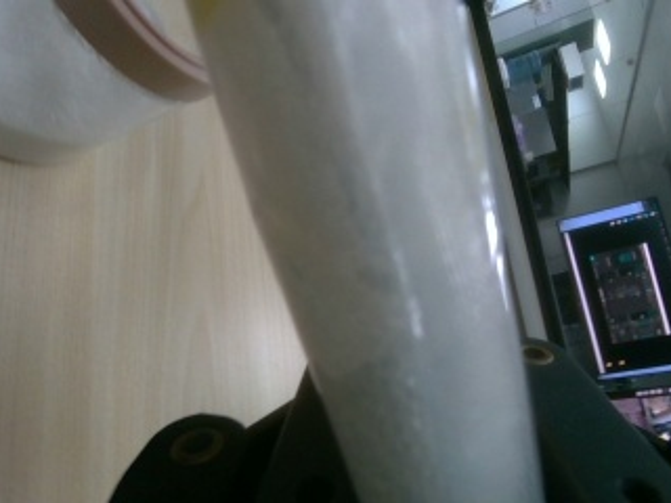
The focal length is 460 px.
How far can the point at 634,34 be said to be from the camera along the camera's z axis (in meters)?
3.35

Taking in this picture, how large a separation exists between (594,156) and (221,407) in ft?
13.57

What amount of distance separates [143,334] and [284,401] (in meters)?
0.11

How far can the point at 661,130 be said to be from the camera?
341.7 cm

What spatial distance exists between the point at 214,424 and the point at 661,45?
4356 millimetres

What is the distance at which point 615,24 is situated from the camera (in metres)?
3.39

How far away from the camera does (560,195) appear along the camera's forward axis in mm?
3663

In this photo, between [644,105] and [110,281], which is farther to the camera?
[644,105]

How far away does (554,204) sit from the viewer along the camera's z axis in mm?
3680

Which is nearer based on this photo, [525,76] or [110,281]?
[110,281]

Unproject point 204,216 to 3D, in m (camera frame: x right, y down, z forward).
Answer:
(-0.077, -0.020, 0.275)

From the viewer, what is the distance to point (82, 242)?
0.20 metres

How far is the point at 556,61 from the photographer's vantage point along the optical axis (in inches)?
127.82

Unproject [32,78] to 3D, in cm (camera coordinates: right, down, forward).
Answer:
(-9.4, -5.4, 14.9)

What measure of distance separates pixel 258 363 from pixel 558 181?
393.9 centimetres

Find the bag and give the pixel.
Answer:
[388, 252]

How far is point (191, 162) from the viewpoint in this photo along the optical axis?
10.90 inches
